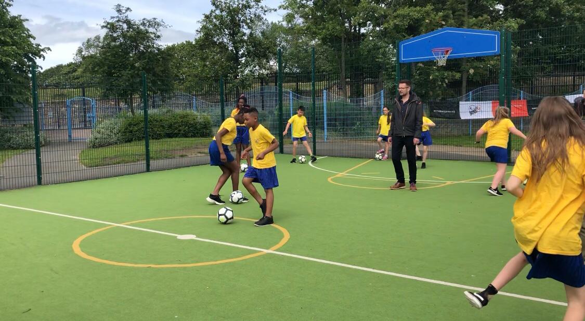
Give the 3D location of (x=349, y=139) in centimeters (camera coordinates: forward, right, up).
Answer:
(1784, 203, 76)

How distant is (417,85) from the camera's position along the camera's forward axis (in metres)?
23.2

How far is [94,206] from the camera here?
9383mm

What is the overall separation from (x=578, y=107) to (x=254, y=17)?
2542 centimetres

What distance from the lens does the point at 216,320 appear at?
410cm

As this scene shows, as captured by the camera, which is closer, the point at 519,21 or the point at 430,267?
the point at 430,267

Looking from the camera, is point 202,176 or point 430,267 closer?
point 430,267

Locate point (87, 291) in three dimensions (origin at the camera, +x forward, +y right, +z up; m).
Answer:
(4.86, -2.00, -1.27)

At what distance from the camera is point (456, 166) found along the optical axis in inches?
559

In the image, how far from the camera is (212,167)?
49.5ft

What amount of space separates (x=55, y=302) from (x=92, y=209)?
4724mm

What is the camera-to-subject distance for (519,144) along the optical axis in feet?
54.7

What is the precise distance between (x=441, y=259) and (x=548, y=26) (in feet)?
88.6

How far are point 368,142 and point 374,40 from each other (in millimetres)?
10694

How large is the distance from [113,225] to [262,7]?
79.2 feet

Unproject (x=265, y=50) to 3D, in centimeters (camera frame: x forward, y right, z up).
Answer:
(2988, -159, 658)

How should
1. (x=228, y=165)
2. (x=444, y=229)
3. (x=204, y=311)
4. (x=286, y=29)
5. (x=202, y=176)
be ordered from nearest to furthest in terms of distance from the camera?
(x=204, y=311), (x=444, y=229), (x=228, y=165), (x=202, y=176), (x=286, y=29)

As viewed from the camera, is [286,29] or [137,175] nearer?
[137,175]

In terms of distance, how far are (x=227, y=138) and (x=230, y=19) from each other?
2101cm

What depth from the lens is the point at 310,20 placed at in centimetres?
3200

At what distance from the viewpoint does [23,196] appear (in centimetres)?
1068

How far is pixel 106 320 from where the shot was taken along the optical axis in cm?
417

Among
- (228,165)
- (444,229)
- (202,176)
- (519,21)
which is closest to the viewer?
(444,229)
